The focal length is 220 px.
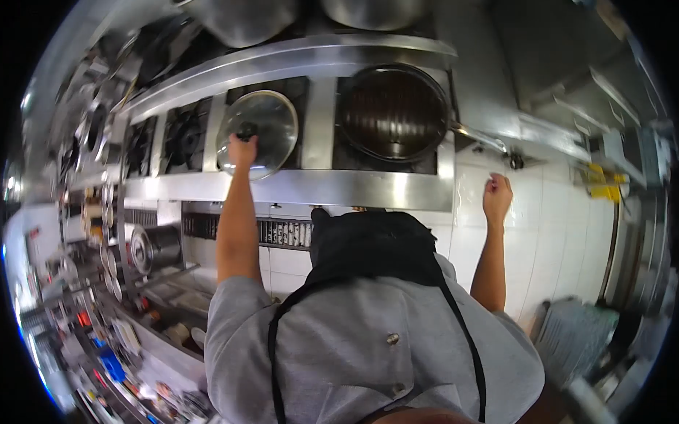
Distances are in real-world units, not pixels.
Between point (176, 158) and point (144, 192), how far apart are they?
1538 millimetres

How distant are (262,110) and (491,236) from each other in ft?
2.70

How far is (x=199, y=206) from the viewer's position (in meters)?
1.44

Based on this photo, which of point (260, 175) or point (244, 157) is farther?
point (260, 175)

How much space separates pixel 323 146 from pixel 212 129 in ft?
1.37

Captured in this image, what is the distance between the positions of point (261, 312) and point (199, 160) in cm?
68.4

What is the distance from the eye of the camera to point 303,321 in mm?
223

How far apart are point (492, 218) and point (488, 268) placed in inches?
4.45

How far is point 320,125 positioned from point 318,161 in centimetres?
11.3

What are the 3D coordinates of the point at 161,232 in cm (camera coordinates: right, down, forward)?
(-121.7, 13.4, 116.0)

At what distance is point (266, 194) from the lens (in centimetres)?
88.3

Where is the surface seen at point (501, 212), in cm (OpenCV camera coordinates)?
(37.4, -0.2, 41.6)

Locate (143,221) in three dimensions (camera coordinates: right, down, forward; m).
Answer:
(-2.105, 0.085, 1.708)

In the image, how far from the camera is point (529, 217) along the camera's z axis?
1231 millimetres

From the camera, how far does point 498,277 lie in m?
0.38

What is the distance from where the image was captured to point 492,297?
364 mm

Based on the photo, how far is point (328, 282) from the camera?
0.939 ft

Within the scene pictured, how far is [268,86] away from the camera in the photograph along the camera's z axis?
620 mm

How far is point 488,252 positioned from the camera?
0.42m
